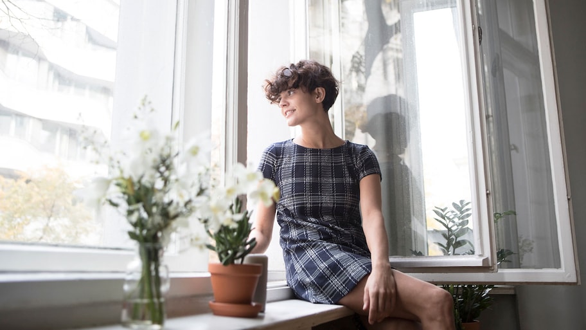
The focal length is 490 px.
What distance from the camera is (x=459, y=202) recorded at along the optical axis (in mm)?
2086

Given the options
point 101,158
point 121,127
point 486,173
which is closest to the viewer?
point 101,158

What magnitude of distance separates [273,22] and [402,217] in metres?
1.19

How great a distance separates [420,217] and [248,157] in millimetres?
831

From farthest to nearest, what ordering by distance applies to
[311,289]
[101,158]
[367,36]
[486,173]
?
[367,36], [486,173], [311,289], [101,158]

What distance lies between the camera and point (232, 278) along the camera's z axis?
1138mm

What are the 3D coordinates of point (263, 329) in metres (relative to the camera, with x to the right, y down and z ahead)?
(-0.06, 0.35, 1.05)

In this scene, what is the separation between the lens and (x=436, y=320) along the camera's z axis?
147cm

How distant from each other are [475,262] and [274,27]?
4.86 feet

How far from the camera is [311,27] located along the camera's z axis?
2424 mm

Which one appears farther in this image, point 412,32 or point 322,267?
point 412,32

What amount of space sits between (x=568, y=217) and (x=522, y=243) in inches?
10.5

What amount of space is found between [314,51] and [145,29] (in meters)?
1.07

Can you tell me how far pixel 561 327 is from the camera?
8.41ft

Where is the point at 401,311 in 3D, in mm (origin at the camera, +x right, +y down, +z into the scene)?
(343, 464, 1554)

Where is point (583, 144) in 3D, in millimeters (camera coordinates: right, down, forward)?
(1717, -121, 2895)

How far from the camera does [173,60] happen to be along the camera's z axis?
1.60m

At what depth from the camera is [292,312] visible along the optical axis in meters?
1.36

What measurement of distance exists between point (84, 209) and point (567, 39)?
3.02 metres

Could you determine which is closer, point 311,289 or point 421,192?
point 311,289

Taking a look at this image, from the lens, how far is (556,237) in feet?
7.14

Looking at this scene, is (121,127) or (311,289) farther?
(311,289)

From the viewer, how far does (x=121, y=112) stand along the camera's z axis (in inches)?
53.9
